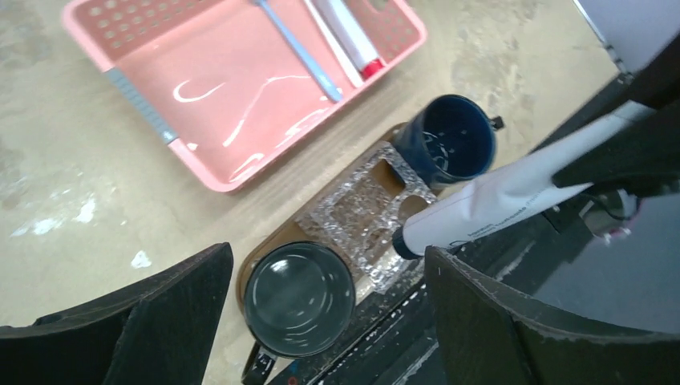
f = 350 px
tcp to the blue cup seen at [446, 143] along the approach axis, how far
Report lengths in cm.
About 23.9 cm.
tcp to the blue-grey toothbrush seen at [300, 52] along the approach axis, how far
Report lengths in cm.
About 33.3 cm.
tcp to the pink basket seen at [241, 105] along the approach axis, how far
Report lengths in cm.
About 26.3 cm.
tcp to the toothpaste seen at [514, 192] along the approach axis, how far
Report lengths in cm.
About 3.0 cm.
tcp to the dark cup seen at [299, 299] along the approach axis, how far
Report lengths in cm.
About 7.3 cm.
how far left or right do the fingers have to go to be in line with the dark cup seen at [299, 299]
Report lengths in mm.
I'd say 38 mm to the left.
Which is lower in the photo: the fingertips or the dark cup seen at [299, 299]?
The dark cup seen at [299, 299] is lower in the photo.
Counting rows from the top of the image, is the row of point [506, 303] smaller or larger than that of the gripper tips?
The row number is larger for point [506, 303].
